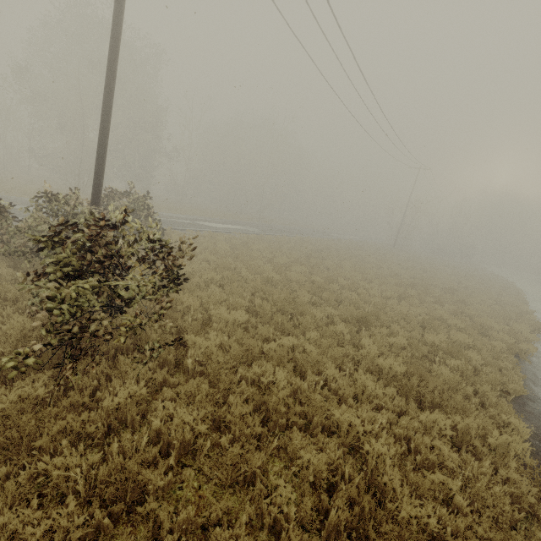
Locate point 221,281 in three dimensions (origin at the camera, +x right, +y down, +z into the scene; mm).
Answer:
(-1824, 428, 10148)

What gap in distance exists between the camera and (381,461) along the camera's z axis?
3943 mm

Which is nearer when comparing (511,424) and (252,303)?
(511,424)

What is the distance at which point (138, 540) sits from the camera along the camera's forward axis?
2.85 m

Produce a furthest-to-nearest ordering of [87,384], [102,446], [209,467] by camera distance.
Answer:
[87,384], [102,446], [209,467]

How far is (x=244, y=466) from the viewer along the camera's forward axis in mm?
3463

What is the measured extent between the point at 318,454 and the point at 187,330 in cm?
378

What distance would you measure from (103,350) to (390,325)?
8804 mm

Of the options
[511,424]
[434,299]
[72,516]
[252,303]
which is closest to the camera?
[72,516]

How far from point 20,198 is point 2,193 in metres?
2.76

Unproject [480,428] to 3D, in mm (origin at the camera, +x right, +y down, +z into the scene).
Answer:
(3880, 2912, 4996)

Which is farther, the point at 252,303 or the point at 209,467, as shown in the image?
the point at 252,303

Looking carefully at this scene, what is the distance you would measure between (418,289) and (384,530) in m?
14.2

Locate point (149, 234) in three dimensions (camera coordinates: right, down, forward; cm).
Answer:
(-201, -60, 448)

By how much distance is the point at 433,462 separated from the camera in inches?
174

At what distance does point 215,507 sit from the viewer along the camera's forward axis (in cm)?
301

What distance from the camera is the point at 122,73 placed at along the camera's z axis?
28.3 metres

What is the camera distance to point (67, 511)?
2.61 meters

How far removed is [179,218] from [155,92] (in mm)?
21432

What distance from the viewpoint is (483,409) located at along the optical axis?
234 inches

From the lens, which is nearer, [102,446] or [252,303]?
[102,446]

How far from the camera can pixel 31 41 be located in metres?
26.7
